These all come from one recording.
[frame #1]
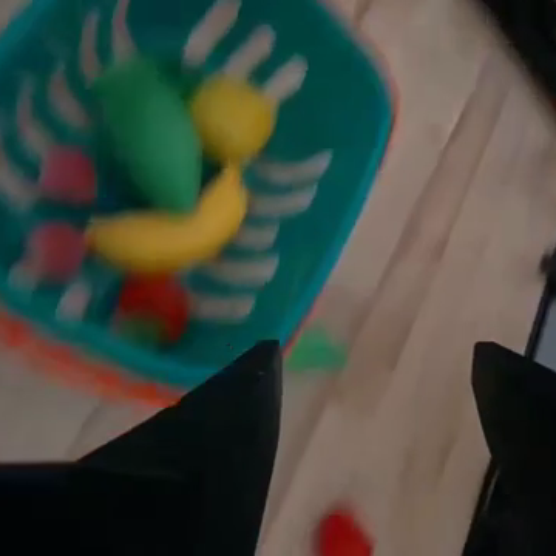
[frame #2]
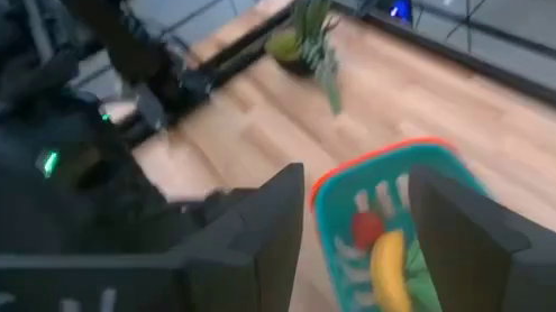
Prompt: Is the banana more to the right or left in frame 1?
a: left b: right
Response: a

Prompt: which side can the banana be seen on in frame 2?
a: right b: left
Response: a

